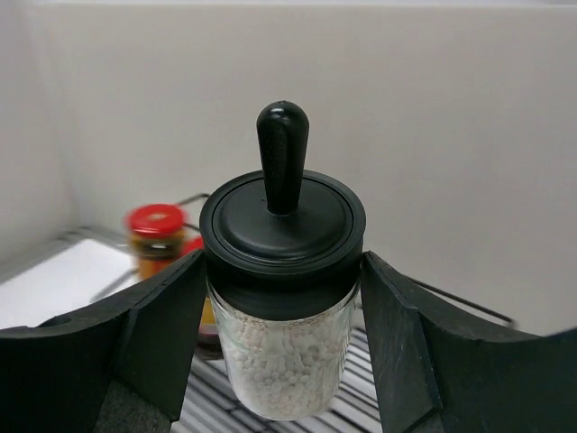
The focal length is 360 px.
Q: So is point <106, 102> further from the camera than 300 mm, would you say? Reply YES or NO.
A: YES.
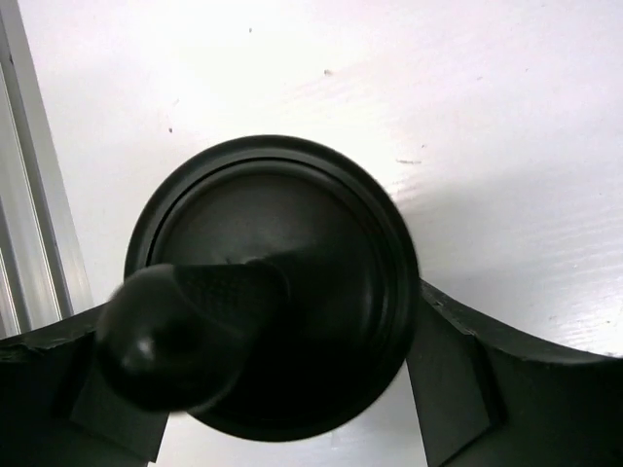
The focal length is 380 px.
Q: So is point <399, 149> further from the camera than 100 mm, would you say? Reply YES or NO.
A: YES.
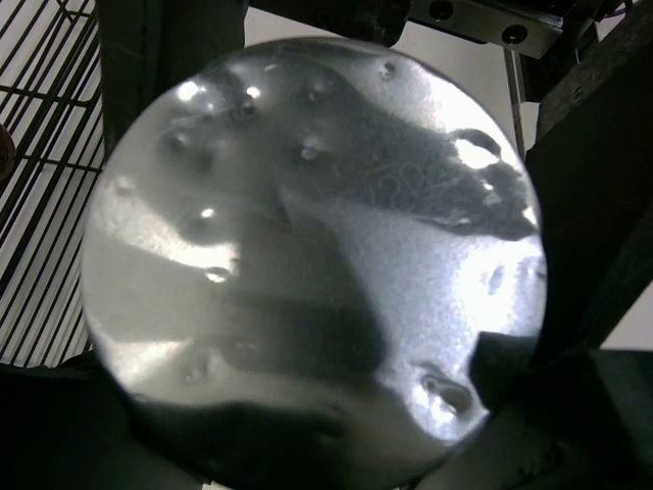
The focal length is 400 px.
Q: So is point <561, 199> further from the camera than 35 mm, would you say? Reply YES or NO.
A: YES.
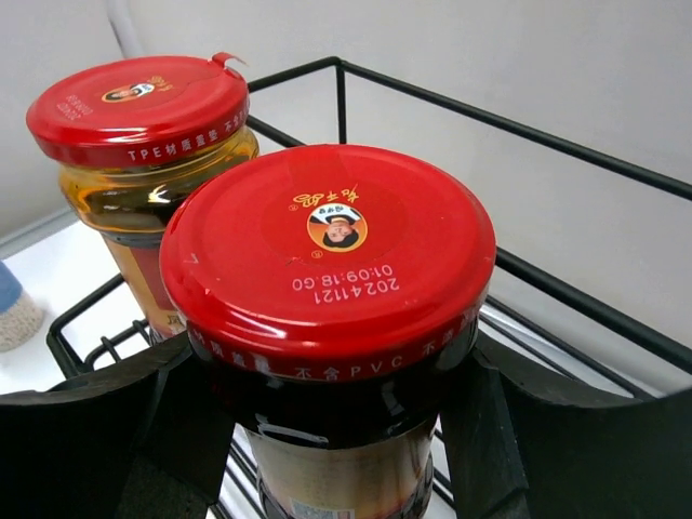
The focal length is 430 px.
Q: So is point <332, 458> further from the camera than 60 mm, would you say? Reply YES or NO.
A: YES.
